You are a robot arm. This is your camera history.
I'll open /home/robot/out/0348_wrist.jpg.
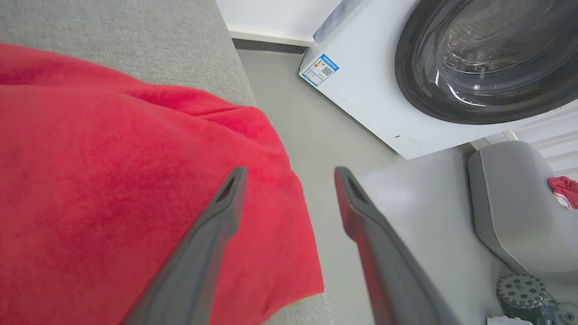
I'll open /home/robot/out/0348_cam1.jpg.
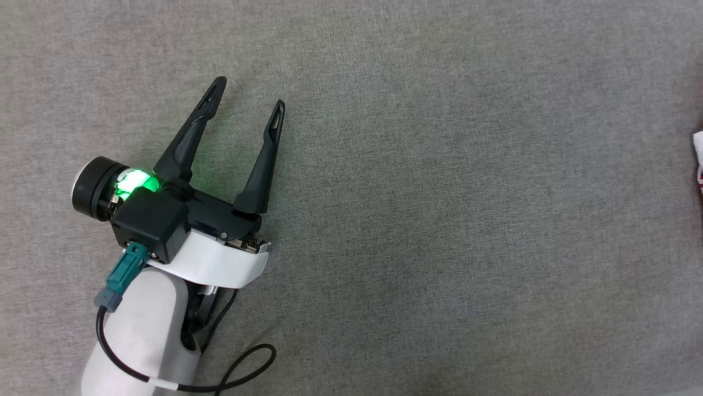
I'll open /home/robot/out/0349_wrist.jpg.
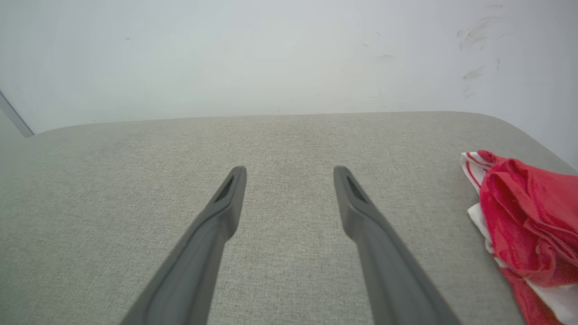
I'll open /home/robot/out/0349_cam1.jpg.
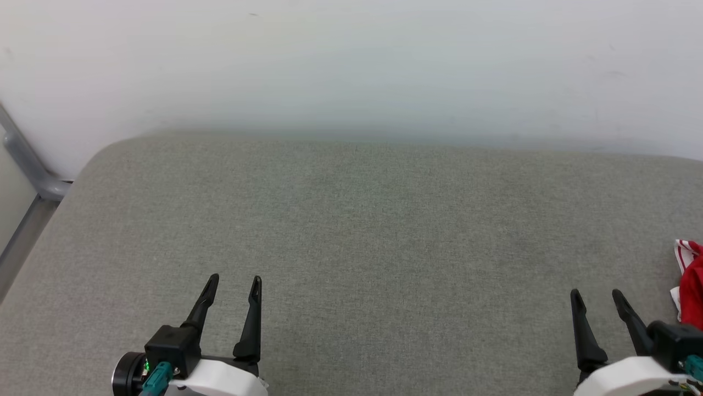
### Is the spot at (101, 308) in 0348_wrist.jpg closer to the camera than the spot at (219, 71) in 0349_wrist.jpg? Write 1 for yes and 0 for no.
1

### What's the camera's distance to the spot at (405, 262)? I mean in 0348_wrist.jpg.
6cm

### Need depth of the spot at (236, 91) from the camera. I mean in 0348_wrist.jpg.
19cm

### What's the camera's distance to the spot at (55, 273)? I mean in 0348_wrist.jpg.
9cm

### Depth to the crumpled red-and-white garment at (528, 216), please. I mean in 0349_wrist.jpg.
16cm

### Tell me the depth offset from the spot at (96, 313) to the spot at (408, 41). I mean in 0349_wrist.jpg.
32cm

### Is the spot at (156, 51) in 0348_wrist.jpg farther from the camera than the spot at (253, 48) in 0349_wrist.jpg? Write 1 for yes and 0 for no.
0

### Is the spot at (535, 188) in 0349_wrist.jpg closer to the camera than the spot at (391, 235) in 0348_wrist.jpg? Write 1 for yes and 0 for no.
0

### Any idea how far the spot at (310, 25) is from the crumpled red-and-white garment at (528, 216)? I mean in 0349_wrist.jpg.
51cm

